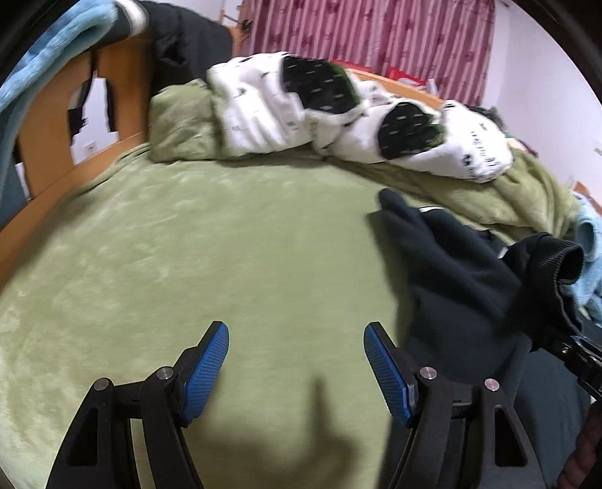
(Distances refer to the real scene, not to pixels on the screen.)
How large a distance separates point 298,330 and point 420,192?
1.449 ft

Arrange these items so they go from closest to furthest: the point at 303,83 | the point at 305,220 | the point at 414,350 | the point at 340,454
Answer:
the point at 340,454 < the point at 414,350 < the point at 305,220 < the point at 303,83

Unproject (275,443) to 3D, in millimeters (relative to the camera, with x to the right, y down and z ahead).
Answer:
(-17, 131, 116)

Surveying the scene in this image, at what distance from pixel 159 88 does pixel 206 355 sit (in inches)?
23.33

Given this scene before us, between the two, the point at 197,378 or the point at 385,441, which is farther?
the point at 385,441

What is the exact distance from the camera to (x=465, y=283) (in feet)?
0.630

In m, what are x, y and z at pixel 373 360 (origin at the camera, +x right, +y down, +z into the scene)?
(0.035, 0.054, 0.099)

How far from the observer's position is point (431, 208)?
0.457m

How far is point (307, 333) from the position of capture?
0.192m

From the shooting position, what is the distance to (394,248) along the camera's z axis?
12.31 inches

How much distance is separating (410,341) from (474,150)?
1.422ft

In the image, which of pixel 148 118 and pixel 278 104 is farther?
pixel 148 118

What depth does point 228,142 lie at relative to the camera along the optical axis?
40.2 centimetres

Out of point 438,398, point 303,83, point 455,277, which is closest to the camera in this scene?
point 438,398

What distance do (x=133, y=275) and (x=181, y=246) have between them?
66 mm

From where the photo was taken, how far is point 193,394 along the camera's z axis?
66mm

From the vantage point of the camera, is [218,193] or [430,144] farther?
[430,144]

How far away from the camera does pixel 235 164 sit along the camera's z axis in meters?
0.446

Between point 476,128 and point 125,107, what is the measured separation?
30.84 inches

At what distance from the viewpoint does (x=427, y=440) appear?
0.041m

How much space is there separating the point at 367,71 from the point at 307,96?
1.815 m

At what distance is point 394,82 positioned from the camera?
67.4 cm

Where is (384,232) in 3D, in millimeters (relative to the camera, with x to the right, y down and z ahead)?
(124, -18, 339)
